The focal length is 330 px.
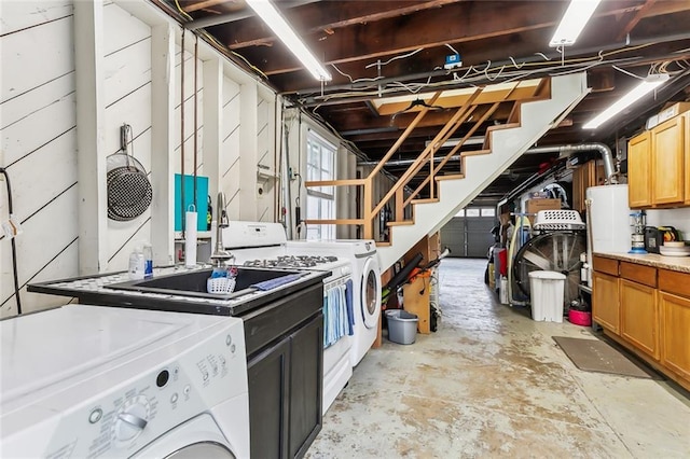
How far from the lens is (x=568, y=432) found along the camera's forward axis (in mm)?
2055

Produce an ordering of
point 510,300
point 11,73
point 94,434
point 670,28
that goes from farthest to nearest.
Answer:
point 510,300, point 670,28, point 11,73, point 94,434

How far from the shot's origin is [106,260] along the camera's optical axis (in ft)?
5.89

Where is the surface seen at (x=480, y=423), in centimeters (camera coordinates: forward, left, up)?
(216, -88, -126)

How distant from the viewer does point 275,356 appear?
1319 mm

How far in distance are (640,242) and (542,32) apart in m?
2.59

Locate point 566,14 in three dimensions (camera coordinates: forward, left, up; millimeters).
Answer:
(2074, -1379, 1339)

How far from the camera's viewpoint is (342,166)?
18.2 feet

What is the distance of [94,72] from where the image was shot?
1.73 metres

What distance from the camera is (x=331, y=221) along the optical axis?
3.89 m

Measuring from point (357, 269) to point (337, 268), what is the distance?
0.40m

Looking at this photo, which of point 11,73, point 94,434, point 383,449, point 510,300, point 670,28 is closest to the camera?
point 94,434

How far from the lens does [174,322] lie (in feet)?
3.21

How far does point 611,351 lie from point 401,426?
270 cm

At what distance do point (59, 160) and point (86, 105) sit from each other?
319mm

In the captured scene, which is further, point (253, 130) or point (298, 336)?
point (253, 130)

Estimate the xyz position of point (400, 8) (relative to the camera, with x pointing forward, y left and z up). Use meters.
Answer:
(2.34, -0.39, 1.55)

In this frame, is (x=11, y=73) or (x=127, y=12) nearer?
(x=11, y=73)

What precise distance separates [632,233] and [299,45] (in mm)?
4320

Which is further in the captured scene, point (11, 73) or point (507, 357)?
point (507, 357)

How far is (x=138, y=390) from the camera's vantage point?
632 millimetres

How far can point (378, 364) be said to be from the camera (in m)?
3.10

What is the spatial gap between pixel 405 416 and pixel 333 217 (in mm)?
3467
